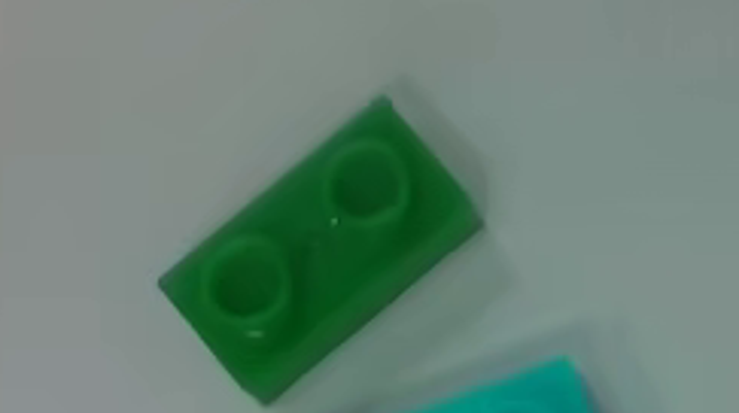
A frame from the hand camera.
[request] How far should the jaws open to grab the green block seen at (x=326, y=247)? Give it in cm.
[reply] About 1.7 cm
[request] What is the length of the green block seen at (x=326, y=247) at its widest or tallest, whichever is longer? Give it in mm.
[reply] About 31 mm
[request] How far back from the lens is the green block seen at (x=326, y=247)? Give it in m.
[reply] About 0.193 m
